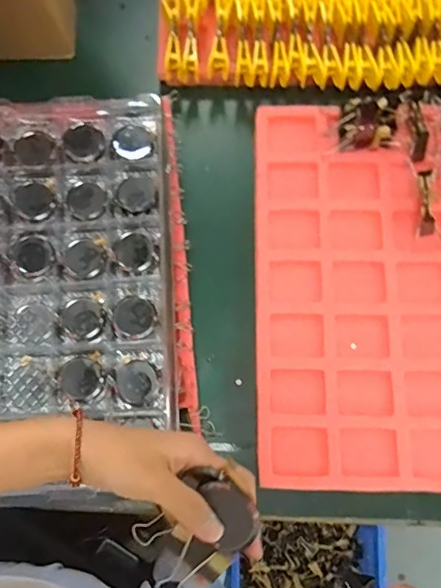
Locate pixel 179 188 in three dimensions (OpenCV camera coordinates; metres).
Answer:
(-0.055, -0.131, 0.662)

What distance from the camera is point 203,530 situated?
286 mm

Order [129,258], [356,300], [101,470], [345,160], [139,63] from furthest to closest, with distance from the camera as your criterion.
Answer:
1. [139,63]
2. [345,160]
3. [356,300]
4. [129,258]
5. [101,470]

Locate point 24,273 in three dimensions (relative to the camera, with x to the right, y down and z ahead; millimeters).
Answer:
(-216, -19, 544)

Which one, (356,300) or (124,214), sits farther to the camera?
(356,300)

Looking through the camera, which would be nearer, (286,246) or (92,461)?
(92,461)

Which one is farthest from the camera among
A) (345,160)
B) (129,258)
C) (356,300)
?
(345,160)

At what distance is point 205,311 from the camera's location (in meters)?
0.635

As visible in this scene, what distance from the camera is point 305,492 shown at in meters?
0.563

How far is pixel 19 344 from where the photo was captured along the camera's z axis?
1.705 ft

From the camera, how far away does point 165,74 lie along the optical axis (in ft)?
2.407

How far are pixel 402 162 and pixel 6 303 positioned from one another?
20.52 inches

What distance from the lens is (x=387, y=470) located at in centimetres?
55.5

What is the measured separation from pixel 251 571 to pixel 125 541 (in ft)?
2.265

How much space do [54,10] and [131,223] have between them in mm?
344

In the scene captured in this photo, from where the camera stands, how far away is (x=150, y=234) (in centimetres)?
56.5

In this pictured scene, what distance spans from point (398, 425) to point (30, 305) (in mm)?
439

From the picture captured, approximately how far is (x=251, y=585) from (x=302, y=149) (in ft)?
3.151

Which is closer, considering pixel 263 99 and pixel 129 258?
pixel 129 258

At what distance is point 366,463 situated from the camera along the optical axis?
557 mm

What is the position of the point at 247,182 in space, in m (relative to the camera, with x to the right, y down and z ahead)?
(0.036, -0.150, 0.727)

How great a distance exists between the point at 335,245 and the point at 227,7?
0.358 m

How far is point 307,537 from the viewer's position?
1.134m
